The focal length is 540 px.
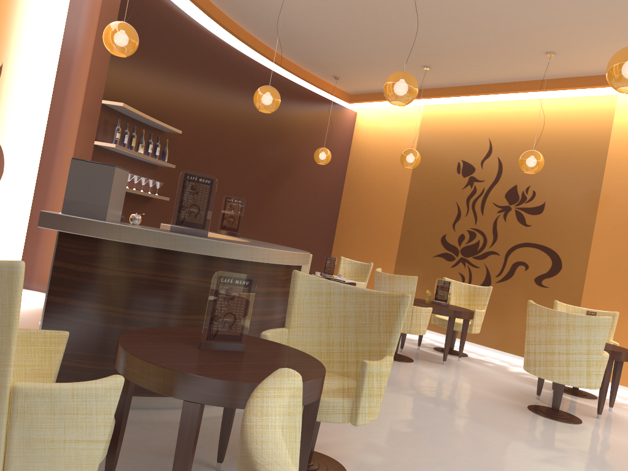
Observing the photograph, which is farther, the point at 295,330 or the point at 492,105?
the point at 492,105

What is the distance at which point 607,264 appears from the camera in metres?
7.15

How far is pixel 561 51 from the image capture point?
6591mm

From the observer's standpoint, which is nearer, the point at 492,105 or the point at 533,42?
the point at 533,42

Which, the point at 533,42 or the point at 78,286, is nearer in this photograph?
the point at 78,286

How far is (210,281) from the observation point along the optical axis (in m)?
3.47

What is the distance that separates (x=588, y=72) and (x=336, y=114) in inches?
173

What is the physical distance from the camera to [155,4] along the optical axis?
253 inches

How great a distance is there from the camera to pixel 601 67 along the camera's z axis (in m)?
6.84

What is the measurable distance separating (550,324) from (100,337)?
3.78 m

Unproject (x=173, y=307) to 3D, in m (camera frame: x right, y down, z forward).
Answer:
(-0.86, 0.44, 3.35)

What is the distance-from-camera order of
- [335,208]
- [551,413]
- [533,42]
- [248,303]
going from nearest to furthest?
[248,303]
[551,413]
[533,42]
[335,208]

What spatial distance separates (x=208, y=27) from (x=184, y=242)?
528 centimetres

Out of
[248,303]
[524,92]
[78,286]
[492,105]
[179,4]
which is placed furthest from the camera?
[492,105]

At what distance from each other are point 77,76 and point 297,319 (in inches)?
197

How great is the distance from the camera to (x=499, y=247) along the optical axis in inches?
323

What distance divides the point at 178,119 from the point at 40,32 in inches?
76.0

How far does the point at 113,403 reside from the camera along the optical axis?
170 cm

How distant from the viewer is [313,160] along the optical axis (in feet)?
32.4

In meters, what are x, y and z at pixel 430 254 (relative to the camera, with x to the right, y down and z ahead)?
(1.94, 0.31, 9.02)

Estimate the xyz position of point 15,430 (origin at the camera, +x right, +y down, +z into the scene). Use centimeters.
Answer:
(-82, 54, 150)

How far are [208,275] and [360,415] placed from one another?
135 centimetres

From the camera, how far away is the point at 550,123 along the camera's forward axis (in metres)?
7.92
